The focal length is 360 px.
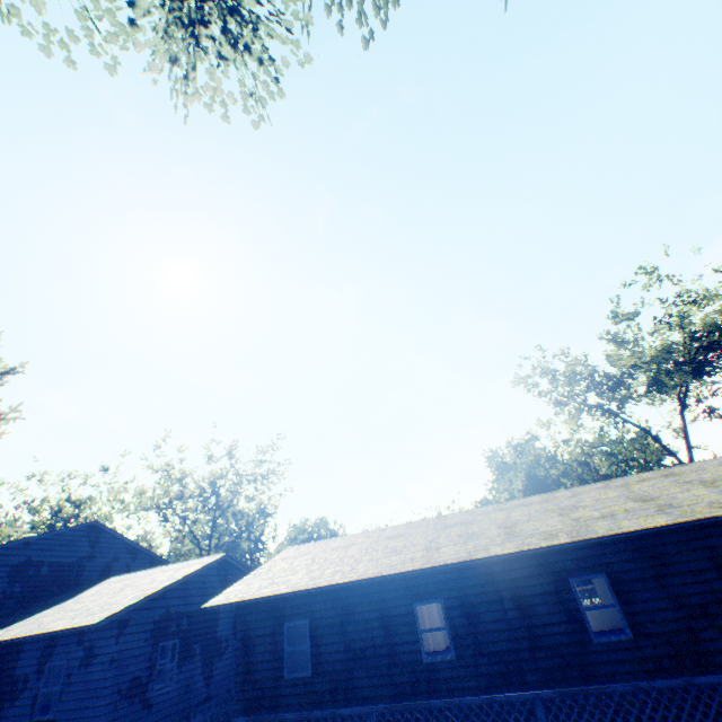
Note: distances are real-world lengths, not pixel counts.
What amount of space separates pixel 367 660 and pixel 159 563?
70.5ft

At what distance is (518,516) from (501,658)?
487cm

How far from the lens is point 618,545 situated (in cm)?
1105

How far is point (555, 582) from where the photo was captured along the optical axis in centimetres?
1118

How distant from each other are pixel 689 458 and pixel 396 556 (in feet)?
91.3

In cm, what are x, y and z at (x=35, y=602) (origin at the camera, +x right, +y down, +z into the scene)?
(-1671, 1242, 1853)

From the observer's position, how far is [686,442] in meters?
27.9

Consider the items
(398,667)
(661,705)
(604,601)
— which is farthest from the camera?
(604,601)

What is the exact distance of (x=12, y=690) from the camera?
43.8ft

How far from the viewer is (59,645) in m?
13.5

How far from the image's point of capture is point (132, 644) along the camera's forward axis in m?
13.4

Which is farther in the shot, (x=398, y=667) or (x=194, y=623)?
(x=194, y=623)

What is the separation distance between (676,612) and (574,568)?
2.46 m

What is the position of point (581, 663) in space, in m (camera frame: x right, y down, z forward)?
(6.20, 8.52, 10.15)

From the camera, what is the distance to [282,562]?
16.9 meters

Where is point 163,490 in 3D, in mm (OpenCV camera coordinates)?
(-25314, 16515, 46156)

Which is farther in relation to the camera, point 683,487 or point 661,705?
point 683,487

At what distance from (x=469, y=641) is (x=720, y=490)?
9.15 m

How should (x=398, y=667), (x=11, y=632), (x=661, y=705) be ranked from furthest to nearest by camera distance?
(x=11, y=632)
(x=398, y=667)
(x=661, y=705)

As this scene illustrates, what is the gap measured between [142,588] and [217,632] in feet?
14.4

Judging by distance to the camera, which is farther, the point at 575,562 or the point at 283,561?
the point at 283,561

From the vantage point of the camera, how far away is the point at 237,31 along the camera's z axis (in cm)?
1332

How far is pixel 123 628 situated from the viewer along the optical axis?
522 inches
